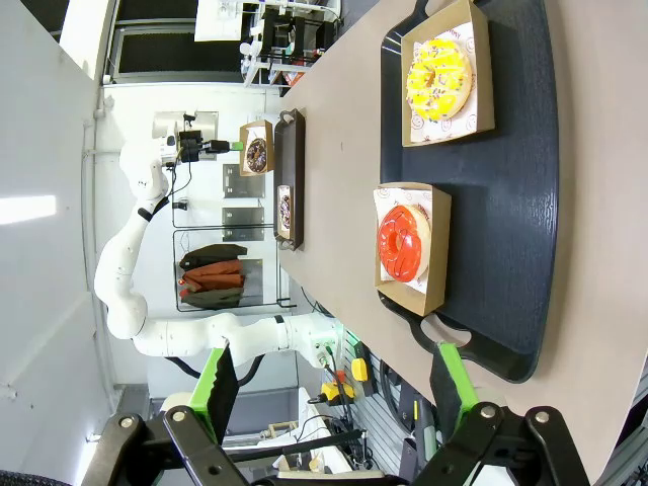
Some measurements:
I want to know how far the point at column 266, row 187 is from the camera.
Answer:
I'd say 4400 millimetres.
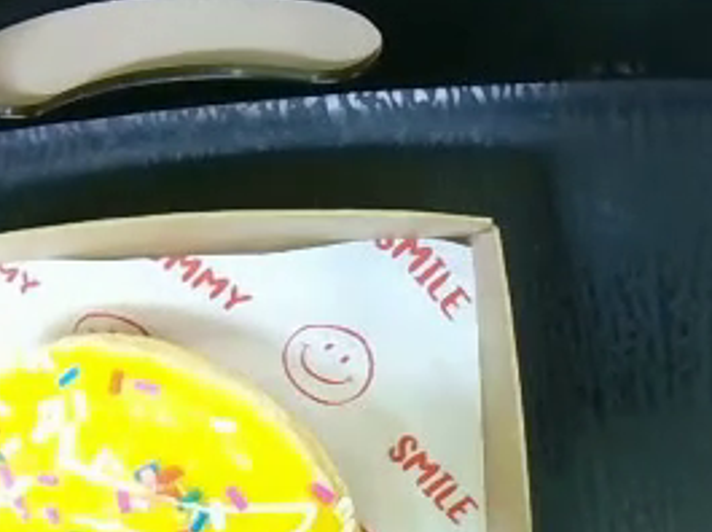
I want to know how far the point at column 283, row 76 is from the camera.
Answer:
I'd say 175 millimetres.
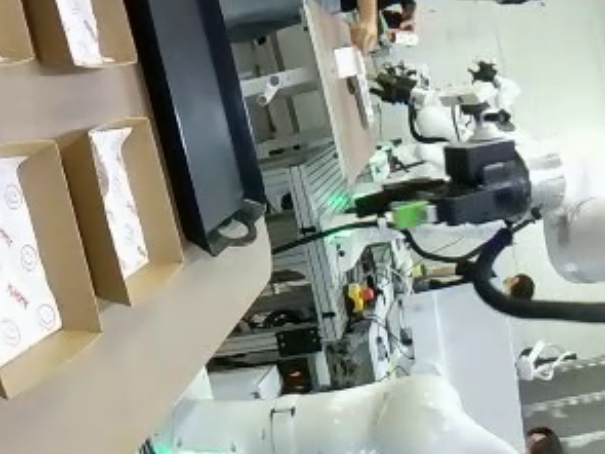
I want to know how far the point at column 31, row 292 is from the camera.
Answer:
I'd say 482 millimetres.
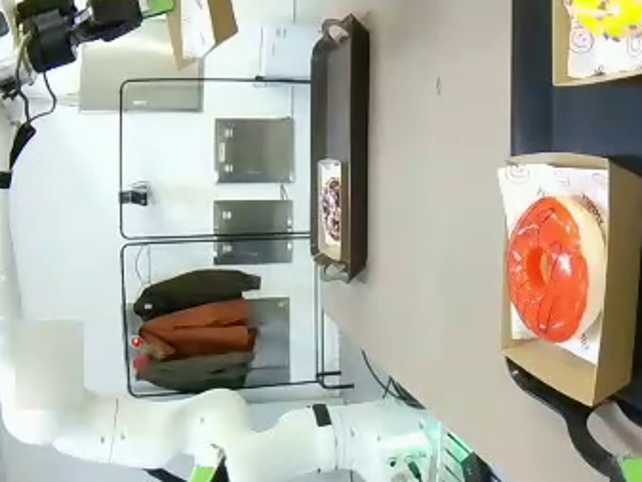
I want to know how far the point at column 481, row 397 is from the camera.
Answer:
I'd say 616 millimetres.
